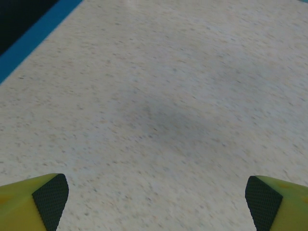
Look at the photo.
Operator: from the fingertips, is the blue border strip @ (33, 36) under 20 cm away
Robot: No
